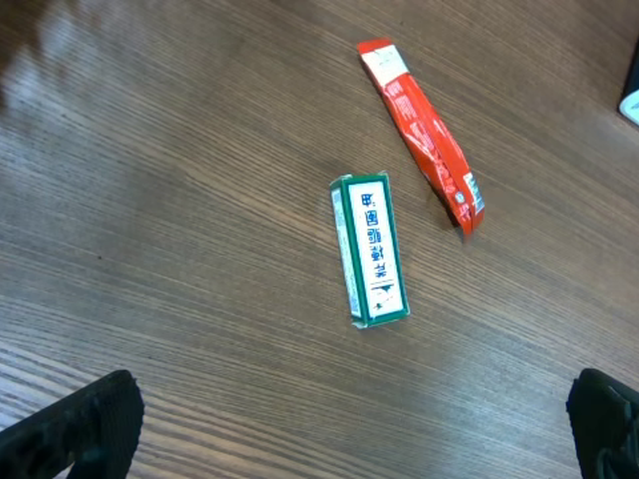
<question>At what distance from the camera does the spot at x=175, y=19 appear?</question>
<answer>around 0.276 m</answer>
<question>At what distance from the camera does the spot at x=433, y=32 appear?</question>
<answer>around 0.320 m</answer>
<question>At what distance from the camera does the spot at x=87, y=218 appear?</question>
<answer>around 0.260 m</answer>
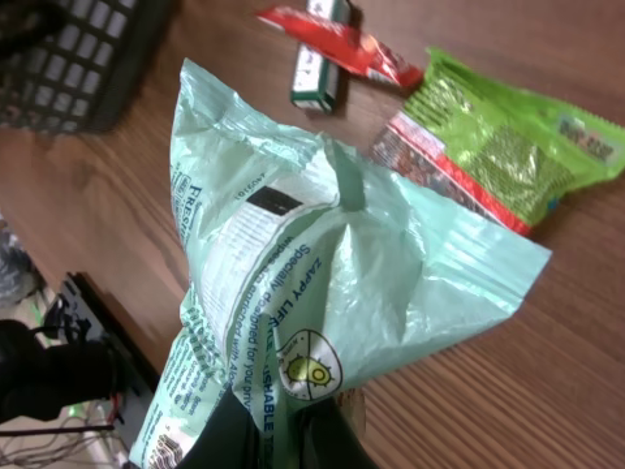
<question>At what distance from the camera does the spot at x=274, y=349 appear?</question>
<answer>around 0.071 m</answer>
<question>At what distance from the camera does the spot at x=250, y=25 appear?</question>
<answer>around 0.430 m</answer>
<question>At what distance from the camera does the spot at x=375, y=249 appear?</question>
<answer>around 0.077 m</answer>
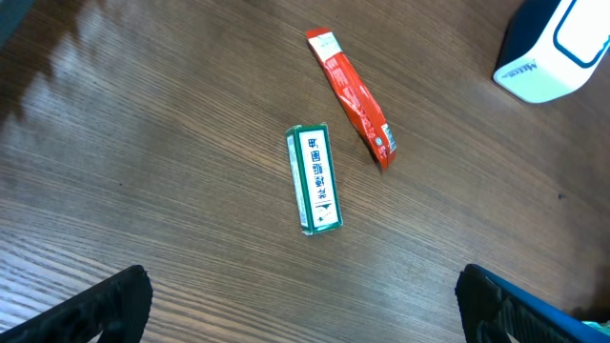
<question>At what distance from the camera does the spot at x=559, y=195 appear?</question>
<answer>around 0.420 m</answer>
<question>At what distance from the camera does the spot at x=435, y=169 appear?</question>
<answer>around 0.351 m</answer>
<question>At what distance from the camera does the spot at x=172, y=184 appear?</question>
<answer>around 0.260 m</answer>
